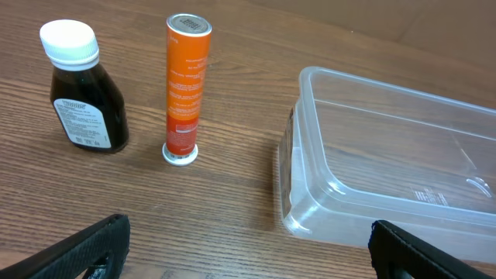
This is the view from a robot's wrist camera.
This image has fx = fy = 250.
If the image were rotated 90 degrees counterclockwise, would the white cap at (67, 37) be below or above the orange tube?
[A] below
[B] above
-> [A]
Which image half, left or right, should the arm drop a lid in so it shares a side with the part of the container at (388, 146)?
[A] right
[B] left
-> [A]
Suppose the white cap at (67, 37) moved straight down the image without any sideways drift. Would it end up in the left half of the frame?
[A] yes
[B] no
-> [A]
In a NumPy image array indexed as img[row, col] with row 0 at the top, is the row index of the orange tube larger than that of the dark brown bottle at (87, 99)?
[A] no
[B] yes
-> [A]
If the arm swaps the places of the orange tube and the dark brown bottle at (87, 99), which way does the orange tube travel in the image, left or right?
[A] left
[B] right
-> [A]
